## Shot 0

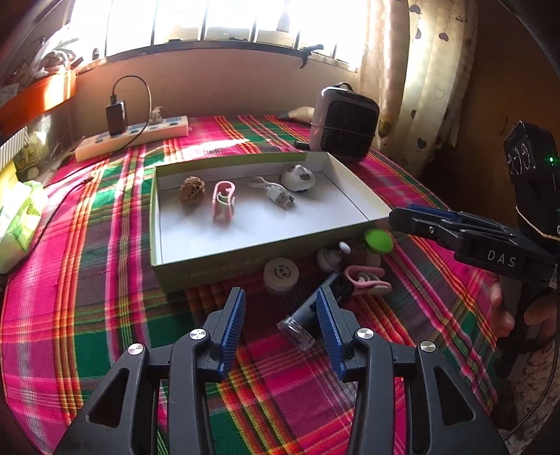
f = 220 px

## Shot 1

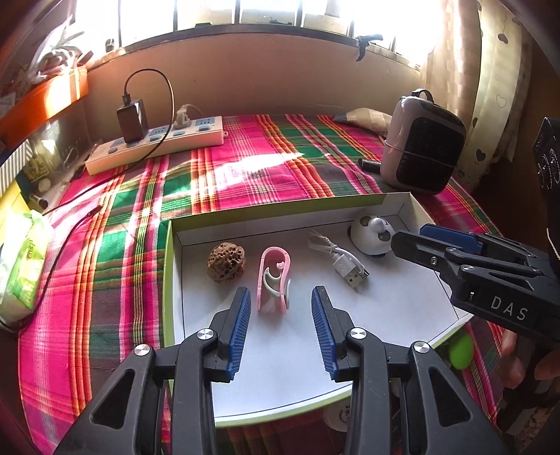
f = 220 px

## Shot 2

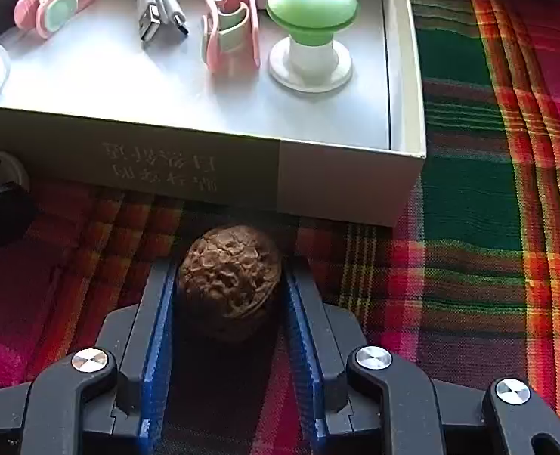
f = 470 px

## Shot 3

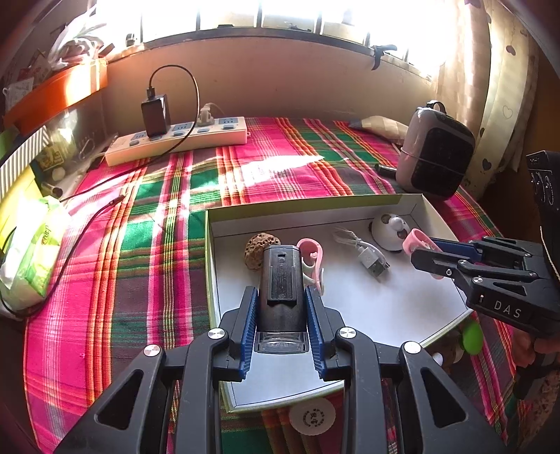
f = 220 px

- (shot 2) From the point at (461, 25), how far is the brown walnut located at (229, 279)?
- The distance is about 17.3 centimeters.
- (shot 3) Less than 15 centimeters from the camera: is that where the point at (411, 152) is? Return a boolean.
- false
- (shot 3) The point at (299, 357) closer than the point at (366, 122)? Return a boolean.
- true
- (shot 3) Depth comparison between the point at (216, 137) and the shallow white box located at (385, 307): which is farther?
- The point at (216, 137), I'd say.
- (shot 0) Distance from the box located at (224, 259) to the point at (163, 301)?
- That's roughly 6.2 centimeters.
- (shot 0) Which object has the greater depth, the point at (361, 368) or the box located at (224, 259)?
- The box located at (224, 259) is farther.
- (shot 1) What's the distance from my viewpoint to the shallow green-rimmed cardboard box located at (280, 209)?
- 17.8 centimeters or so.
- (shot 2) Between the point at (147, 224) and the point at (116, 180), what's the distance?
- roughly 1.7 centimeters
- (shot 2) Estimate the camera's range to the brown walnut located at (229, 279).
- 10.6 centimeters from the camera.
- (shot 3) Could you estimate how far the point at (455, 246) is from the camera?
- The camera is 14.2 centimeters from the point at (455, 246).
